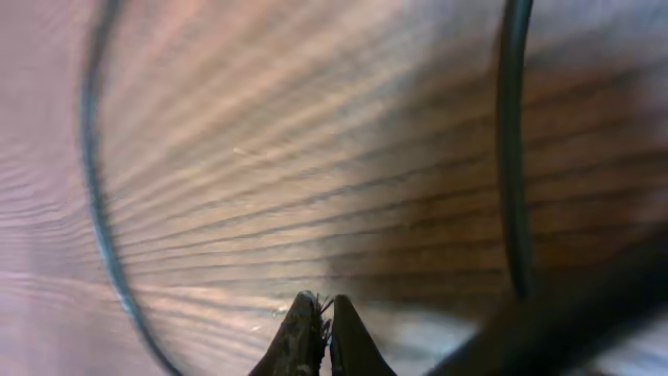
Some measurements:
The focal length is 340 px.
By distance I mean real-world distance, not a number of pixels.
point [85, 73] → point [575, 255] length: 20.2 cm
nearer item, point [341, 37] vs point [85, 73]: point [341, 37]
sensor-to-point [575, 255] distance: 7.3 cm
